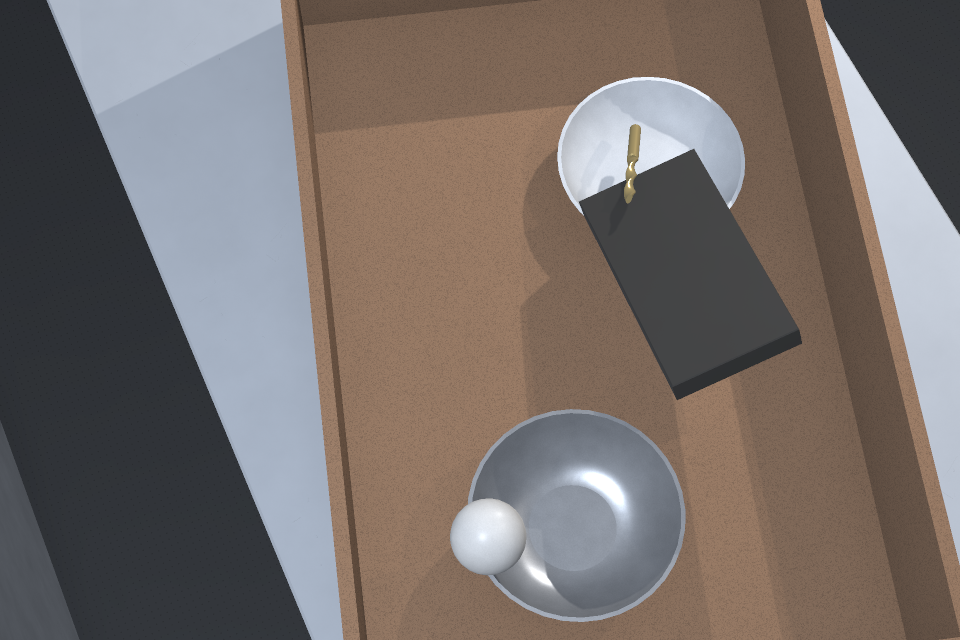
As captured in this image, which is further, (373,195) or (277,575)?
(277,575)

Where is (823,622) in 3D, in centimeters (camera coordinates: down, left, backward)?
(21.5, -24.5, -112.8)

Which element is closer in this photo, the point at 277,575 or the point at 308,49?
the point at 308,49

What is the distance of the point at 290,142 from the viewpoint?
1273mm

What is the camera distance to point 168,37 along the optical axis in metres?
1.308

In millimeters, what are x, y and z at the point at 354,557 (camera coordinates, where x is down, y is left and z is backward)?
(160, 85, -1070)

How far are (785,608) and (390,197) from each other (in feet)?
1.428

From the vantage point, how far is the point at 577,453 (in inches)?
45.63

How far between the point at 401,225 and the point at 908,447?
0.423m

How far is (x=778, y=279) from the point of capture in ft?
4.027

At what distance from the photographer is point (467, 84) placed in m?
1.290

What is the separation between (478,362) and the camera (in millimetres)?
1200

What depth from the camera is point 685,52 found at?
1303 millimetres

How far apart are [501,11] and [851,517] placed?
1.640 ft

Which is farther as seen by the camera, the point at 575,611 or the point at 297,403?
the point at 297,403

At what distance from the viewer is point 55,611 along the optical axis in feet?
6.096

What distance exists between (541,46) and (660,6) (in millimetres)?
107
